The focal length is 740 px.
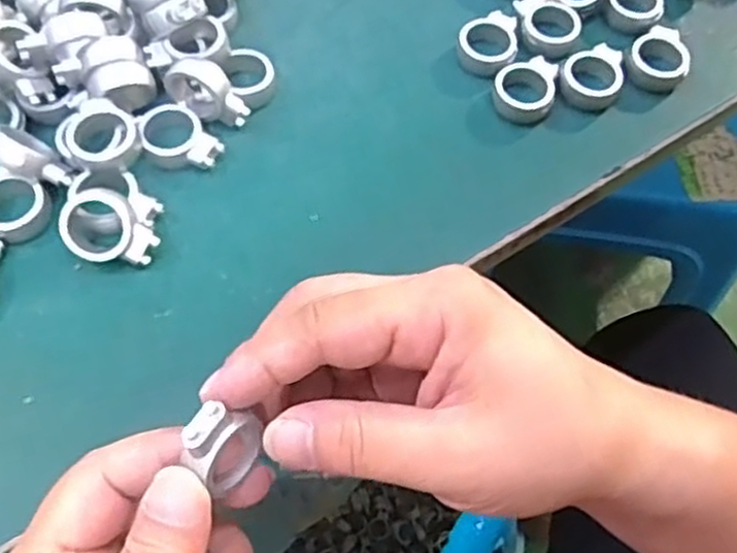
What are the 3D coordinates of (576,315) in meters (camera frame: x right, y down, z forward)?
(0.301, 0.056, 1.066)

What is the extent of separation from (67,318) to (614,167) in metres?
0.223

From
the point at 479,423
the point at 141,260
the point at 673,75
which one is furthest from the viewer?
the point at 673,75

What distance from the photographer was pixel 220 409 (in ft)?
0.672

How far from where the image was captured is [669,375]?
1.893 ft

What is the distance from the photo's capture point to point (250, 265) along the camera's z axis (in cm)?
27.9

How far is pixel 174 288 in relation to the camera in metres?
0.278

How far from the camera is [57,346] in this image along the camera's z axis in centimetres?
26.7

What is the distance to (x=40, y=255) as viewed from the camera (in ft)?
0.925

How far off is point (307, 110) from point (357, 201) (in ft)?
0.167

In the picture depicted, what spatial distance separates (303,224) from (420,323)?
0.099 metres

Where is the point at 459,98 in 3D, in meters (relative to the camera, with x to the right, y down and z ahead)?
(0.040, -0.078, 0.323)

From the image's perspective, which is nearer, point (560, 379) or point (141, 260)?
point (560, 379)

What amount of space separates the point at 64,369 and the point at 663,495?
0.201 meters

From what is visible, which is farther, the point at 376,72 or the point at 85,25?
the point at 376,72

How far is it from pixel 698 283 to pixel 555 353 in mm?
528

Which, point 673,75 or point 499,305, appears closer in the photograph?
point 499,305

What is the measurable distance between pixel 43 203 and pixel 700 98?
0.914 feet

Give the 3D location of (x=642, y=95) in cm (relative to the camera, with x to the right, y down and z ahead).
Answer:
(12.1, -8.0, 32.5)

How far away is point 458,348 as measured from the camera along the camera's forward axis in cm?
20.2

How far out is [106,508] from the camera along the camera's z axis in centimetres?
20.5

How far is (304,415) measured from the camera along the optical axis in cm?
20.9

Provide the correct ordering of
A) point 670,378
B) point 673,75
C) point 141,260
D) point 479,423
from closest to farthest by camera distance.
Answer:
1. point 479,423
2. point 141,260
3. point 673,75
4. point 670,378
